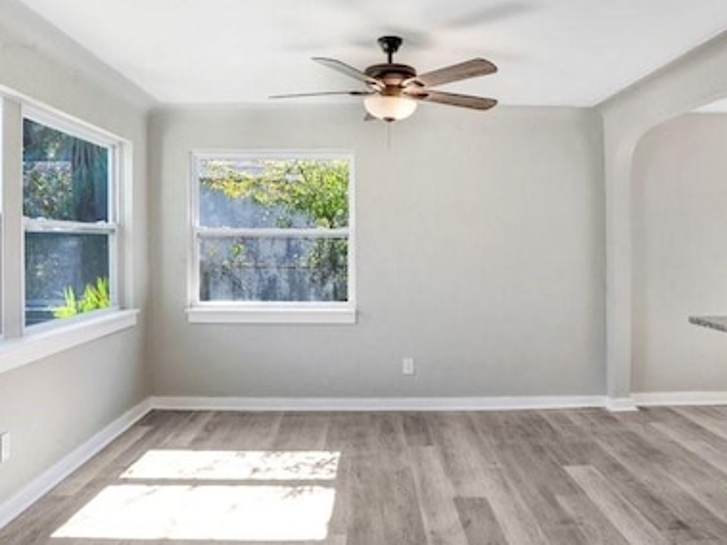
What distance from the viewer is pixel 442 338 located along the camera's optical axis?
4.67m

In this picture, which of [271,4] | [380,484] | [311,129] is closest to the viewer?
[271,4]

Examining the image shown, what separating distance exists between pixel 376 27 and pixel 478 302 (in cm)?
247

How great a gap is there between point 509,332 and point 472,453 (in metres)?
1.23

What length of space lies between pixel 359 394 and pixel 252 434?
3.06 ft

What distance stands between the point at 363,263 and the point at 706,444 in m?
2.69

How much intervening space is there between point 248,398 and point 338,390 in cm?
71

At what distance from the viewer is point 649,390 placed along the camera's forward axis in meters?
4.74

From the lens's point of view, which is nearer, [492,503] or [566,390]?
[492,503]

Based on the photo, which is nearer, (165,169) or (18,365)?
(18,365)

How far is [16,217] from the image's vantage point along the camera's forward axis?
305 centimetres

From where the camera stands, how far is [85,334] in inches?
143

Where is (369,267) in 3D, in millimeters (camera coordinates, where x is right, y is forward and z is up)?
(55, 4655, 45)

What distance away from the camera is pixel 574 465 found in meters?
3.51

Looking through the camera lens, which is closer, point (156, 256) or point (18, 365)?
point (18, 365)

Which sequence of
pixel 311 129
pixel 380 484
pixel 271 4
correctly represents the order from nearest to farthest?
pixel 271 4 < pixel 380 484 < pixel 311 129

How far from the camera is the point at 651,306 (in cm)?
470

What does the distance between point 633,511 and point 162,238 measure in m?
3.73

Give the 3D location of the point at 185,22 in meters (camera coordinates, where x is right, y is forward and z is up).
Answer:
(-0.86, 2.84, 1.22)

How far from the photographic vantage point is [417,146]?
459 cm

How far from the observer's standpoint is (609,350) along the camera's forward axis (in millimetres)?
4623

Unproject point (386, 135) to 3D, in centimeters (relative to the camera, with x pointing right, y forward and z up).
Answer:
(19, 457, 109)

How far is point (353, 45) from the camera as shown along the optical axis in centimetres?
310
